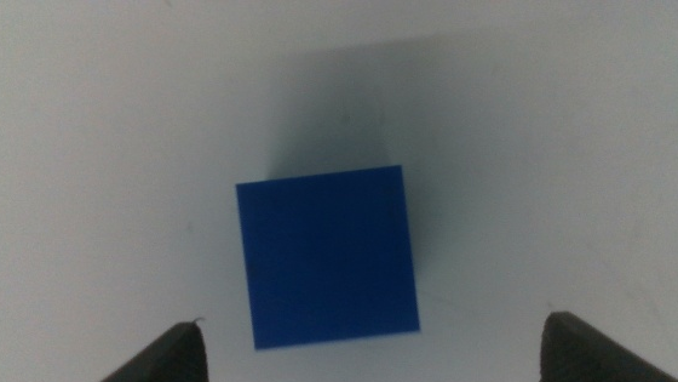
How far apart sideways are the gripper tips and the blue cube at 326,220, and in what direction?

left 1.3 centimeters

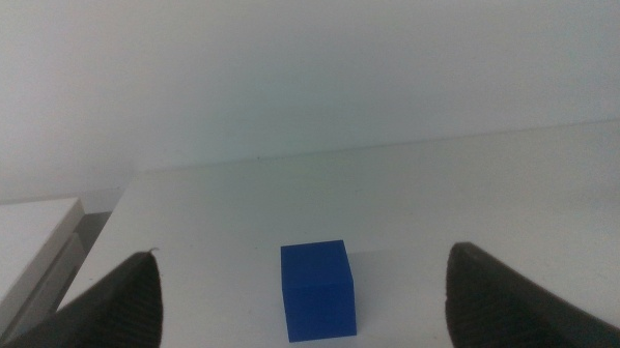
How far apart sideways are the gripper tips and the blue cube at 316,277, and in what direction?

right 1.5 centimeters

